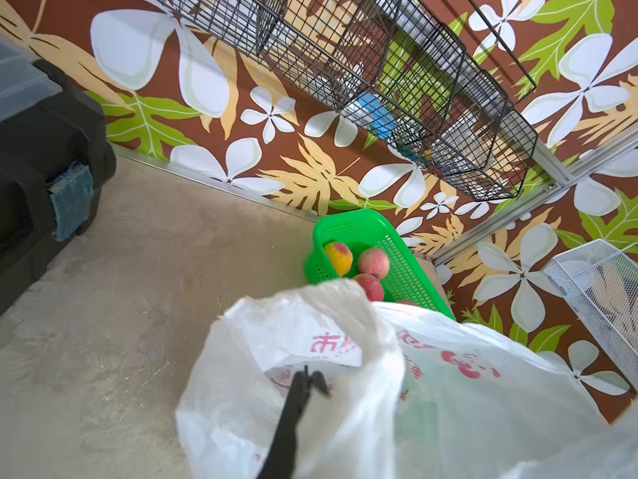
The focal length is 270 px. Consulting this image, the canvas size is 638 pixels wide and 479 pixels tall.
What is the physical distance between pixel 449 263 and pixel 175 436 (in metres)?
0.887

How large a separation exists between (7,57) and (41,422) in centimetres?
30.6

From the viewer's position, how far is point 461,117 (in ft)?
1.680

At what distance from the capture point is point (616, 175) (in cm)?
65.6

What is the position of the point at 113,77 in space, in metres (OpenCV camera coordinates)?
(-0.304, -0.225, 0.390)

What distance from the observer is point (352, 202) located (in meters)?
0.687

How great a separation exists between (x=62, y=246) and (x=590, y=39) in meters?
0.823

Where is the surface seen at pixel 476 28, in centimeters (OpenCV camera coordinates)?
(23.7, -29.9, 41.5)

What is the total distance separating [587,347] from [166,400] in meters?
0.825

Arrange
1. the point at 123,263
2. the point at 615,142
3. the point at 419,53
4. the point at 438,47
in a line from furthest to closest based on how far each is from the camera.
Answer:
the point at 615,142 > the point at 419,53 > the point at 438,47 > the point at 123,263

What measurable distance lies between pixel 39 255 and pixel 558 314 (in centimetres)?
96.0

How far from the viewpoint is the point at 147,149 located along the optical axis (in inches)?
19.21

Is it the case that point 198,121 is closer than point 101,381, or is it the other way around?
point 101,381

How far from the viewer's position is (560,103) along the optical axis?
548mm

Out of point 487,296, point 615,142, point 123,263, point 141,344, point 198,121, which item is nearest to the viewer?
point 141,344

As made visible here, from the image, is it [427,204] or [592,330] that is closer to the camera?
[592,330]

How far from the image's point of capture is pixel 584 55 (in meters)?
0.478

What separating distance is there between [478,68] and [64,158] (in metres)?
0.546

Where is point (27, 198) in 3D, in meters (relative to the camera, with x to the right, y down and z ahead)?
(-0.224, -0.030, 0.202)

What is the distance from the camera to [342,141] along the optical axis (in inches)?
21.33

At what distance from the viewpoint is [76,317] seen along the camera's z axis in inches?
12.00

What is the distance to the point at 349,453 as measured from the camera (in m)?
0.078

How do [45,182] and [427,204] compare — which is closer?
[45,182]
